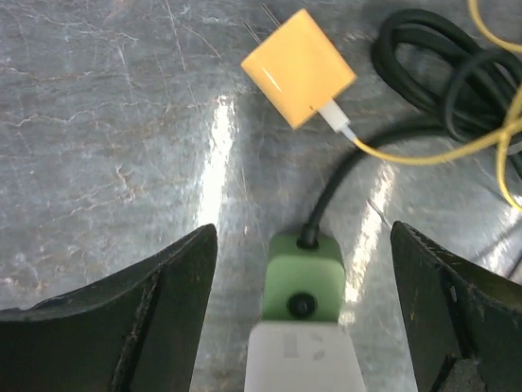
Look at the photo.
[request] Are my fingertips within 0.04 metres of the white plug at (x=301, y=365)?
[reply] no
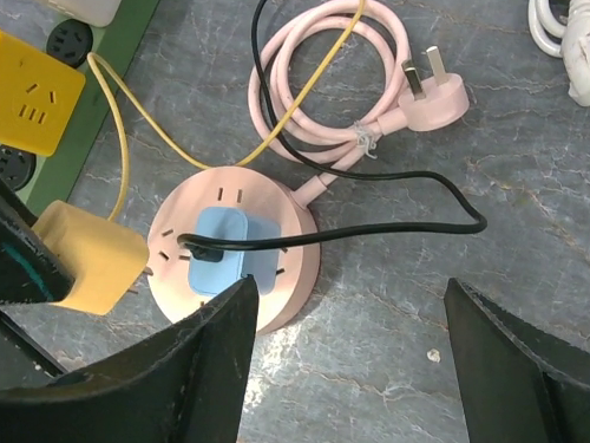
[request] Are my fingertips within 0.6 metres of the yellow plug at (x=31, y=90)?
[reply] yes
